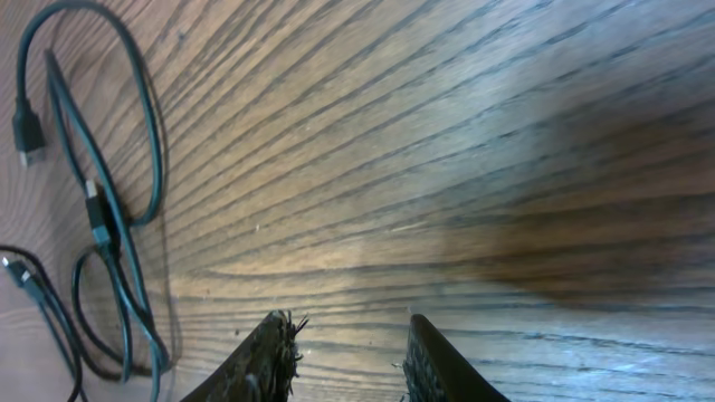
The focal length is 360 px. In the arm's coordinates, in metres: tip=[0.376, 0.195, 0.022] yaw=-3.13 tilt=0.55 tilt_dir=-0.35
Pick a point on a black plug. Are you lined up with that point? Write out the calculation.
Black plug: pixel (26, 121)
Where the gripper would land: (400, 284)
Gap right in the image ≈ -0.257 m
Gap up in the image ≈ 0.049 m
Image right, in the arm's axes = (cos(yaw), sin(yaw)) = (cos(-3.13), sin(-3.13)) = (-1.000, -0.012)
Image up, in the arm's axes = (-sin(yaw), cos(yaw)) = (0.012, -1.000)
Move = gap right × image right + gap up × image up = -0.257 × (-1.000, -0.012) + 0.049 × (0.012, -1.000) = (0.258, -0.046) m
New position = tip + move = (0.376, 0.195) + (0.258, -0.046) = (0.634, 0.149) m
Distance to move = √(0.258² + (-0.046)²) = 0.262 m
Lined up (within 0.02 m)? 0.262 ≥ 0.02, so no
